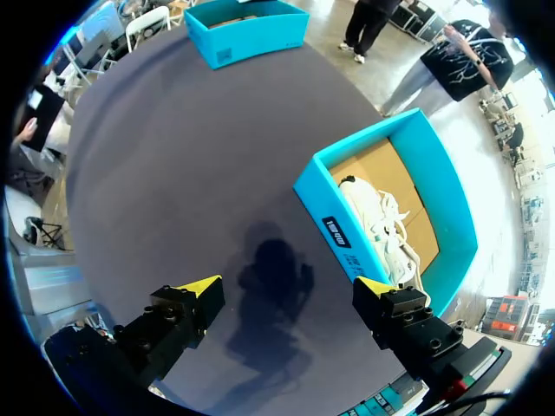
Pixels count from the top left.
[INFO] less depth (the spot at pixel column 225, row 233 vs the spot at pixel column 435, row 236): spot at pixel column 225, row 233
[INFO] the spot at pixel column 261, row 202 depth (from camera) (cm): 34
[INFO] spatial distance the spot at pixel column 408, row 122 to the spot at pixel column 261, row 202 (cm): 37
